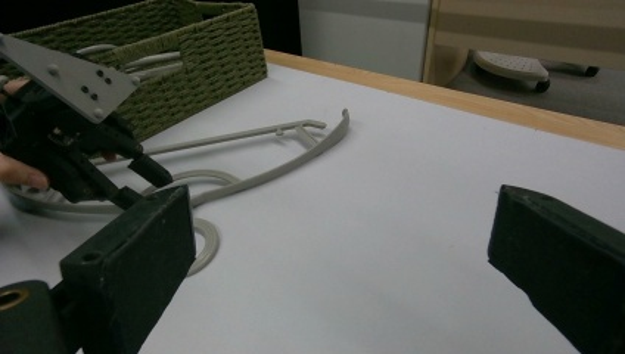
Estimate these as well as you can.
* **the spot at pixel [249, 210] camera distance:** 12.7 in
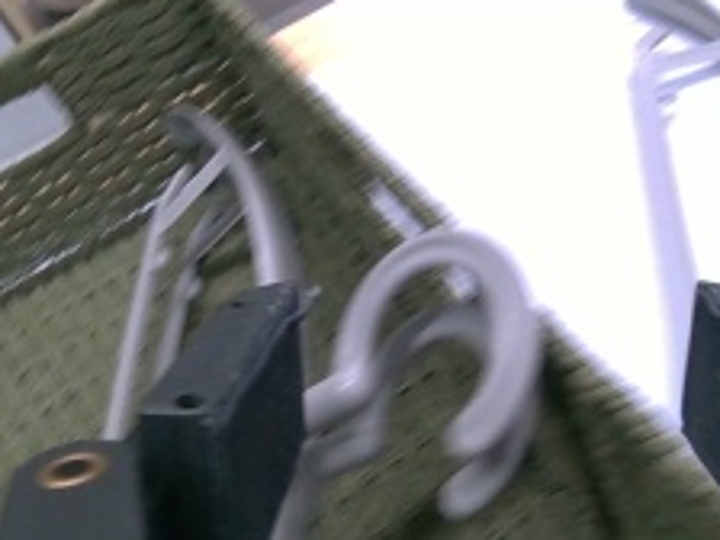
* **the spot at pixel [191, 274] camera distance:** 13.9 in
